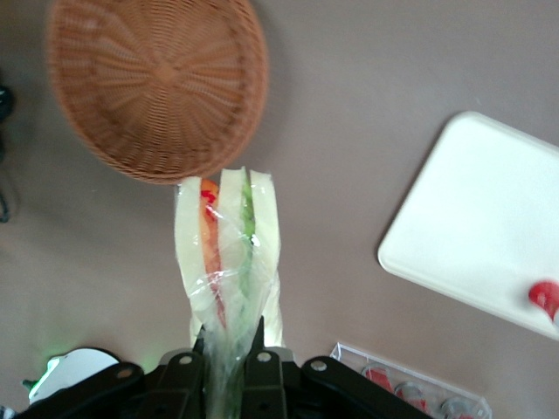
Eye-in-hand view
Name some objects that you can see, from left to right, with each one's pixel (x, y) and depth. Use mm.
- black object: [4, 210], 577 mm
- brown wicker basket: [169, 92], 482 mm
- clear plastic container: [439, 400], 642 mm
- white tray: [478, 226], 525 mm

